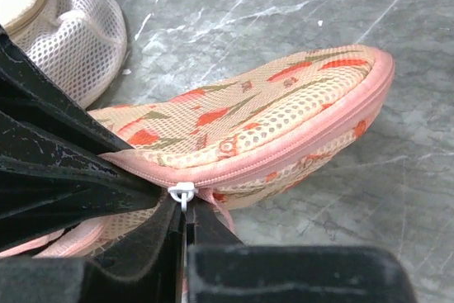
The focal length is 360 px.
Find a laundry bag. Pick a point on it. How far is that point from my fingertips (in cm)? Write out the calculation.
Where the fingertips would meet: at (189, 197), depth ≈ 14.9 cm
Laundry bag: at (229, 142), depth ≈ 12.6 cm
Ahead = object depth - fingertip depth = 12.6 - 14.9 = -2.3 cm
Right of the fingertips ≈ 1.5 cm
Down from the fingertips ≈ -2.2 cm
Total distance = √(ahead² + right² + down²) = √((-2.3)² + 1.5² + (-2.2)²) = 3.5 cm
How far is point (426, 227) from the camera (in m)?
0.23
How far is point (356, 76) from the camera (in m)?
0.14
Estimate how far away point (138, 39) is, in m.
0.35
